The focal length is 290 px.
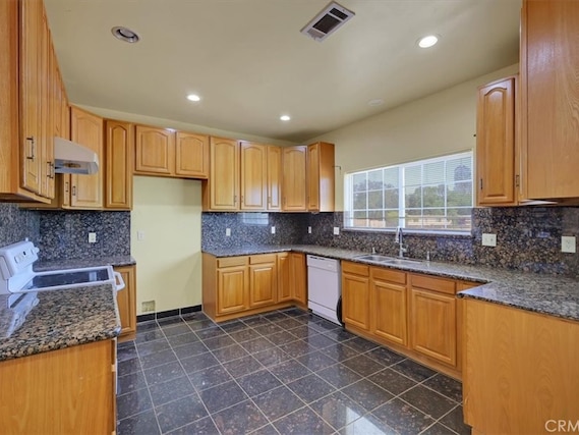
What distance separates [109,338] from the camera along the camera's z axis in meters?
1.22

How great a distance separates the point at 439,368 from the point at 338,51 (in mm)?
2695

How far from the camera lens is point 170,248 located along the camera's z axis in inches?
148

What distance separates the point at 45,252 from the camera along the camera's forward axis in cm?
302

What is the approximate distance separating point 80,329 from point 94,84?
2.45 metres

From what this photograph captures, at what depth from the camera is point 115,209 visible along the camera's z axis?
10.2 ft

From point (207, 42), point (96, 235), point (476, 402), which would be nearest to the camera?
point (476, 402)

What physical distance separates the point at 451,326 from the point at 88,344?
241 centimetres

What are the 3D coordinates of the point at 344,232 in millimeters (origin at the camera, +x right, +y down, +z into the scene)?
(774, 214, 4011)

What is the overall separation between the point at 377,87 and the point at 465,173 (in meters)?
1.20

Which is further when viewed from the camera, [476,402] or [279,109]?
[279,109]

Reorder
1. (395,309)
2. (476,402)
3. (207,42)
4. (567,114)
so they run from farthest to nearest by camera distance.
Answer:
(395,309), (207,42), (476,402), (567,114)

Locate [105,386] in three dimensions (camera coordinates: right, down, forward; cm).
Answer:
(-79, 72, 123)

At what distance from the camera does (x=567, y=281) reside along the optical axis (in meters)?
1.96

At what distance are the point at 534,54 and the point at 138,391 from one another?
3313 mm

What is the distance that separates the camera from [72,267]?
8.65 ft

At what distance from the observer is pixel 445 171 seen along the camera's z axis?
9.59 ft

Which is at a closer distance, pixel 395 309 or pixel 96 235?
pixel 395 309

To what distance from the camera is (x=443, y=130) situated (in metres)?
2.85

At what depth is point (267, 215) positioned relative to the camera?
453 centimetres

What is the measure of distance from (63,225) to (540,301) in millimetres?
4145

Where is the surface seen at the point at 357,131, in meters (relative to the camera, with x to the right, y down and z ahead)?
(0.92, -1.15, 3.83)

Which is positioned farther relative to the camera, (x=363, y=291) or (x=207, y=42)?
(x=363, y=291)
